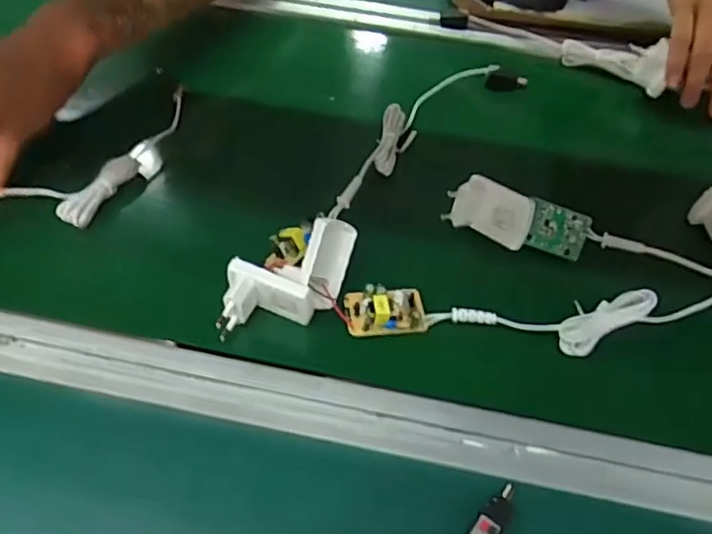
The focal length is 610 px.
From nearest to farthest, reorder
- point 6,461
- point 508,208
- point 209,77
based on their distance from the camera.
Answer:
point 6,461, point 508,208, point 209,77

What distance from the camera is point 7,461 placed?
37.2 centimetres

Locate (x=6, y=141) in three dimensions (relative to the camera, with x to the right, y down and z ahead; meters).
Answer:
(-0.262, -0.094, 0.455)

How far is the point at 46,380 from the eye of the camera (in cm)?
38.9

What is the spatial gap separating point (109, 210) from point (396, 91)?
373 mm

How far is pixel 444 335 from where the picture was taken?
68.3 centimetres

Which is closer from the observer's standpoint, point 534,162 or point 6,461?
point 6,461

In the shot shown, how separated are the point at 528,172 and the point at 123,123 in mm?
436

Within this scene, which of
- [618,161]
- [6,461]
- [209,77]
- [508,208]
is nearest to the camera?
[6,461]

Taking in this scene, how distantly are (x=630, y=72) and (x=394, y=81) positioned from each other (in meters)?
0.257

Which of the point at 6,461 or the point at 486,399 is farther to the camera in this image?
the point at 486,399

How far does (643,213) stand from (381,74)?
33.0 cm

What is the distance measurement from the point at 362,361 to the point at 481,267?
22.6 centimetres

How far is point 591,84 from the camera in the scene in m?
0.617

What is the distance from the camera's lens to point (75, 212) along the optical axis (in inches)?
17.91

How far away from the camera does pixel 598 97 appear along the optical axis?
61.8 centimetres

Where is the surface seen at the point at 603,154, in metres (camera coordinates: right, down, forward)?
(0.258, -0.118, 0.634)

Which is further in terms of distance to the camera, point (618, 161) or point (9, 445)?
point (618, 161)

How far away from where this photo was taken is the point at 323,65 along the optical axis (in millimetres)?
719

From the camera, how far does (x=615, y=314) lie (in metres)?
0.424

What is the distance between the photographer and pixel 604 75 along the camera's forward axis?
0.606 meters

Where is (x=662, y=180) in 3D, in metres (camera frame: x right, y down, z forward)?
(0.302, -0.085, 0.601)

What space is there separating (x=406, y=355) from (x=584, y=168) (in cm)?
28.1
